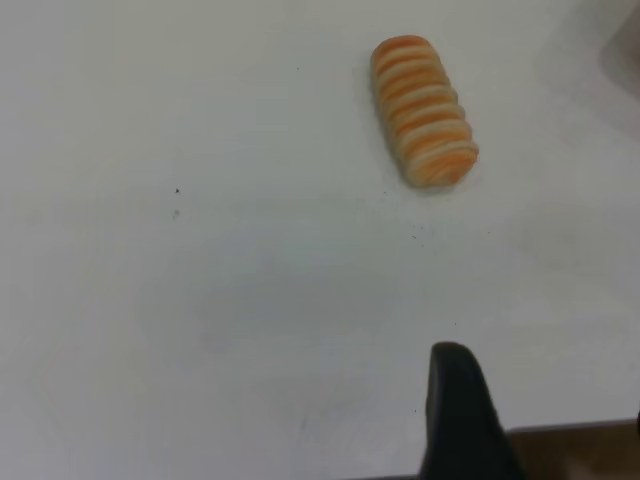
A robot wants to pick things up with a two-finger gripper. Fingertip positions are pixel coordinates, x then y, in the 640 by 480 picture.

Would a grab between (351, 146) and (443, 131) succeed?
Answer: No

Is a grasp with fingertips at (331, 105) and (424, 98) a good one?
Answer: No

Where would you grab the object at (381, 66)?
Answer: [[365, 122], [463, 97]]

